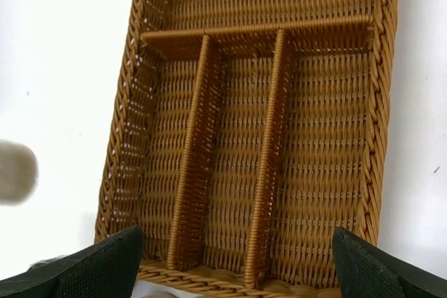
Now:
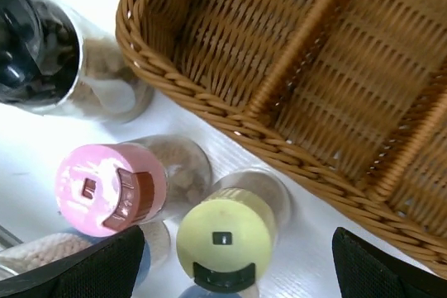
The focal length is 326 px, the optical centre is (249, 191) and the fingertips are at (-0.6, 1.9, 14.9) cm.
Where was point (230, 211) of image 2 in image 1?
out of view
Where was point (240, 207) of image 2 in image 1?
out of view
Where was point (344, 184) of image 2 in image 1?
[231, 285]
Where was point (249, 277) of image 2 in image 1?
out of view
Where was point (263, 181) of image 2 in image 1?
out of view
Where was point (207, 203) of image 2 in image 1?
out of view
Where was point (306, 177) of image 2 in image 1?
[209, 290]
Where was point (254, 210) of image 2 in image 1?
out of view
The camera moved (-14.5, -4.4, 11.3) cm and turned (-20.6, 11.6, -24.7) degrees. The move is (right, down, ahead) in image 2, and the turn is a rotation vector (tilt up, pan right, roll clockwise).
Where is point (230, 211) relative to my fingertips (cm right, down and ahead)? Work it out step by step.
Match in image 1: out of view, so can't triangulate
Depth ≈ 15.0 cm
Right of the camera = (x - centre x) * depth / focal length = (230 - 249) * 15.0 / 326 = -0.9 cm
Down from the camera = (y - centre y) * depth / focal length = (211 - 191) * 15.0 / 326 = 0.9 cm
From the fingertips = (right, down, depth) - fingertips = (-0.9, 0.9, 15.0) - (-0.6, 1.9, 14.9) = (-0.3, -1.0, 0.1) cm
If I closed now, would that point be between the fingertips? maybe
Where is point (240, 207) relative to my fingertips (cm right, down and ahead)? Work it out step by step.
Match in image 1: out of view, so can't triangulate
Depth ≈ 15.0 cm
Right of the camera = (x - centre x) * depth / focal length = (240 - 249) * 15.0 / 326 = -0.4 cm
Down from the camera = (y - centre y) * depth / focal length = (207 - 191) * 15.0 / 326 = 0.7 cm
From the fingertips = (right, down, depth) - fingertips = (-0.4, 0.7, 15.0) - (-0.6, 1.9, 14.9) = (0.2, -1.2, 0.1) cm
If I closed now, would that point be between the fingertips? maybe
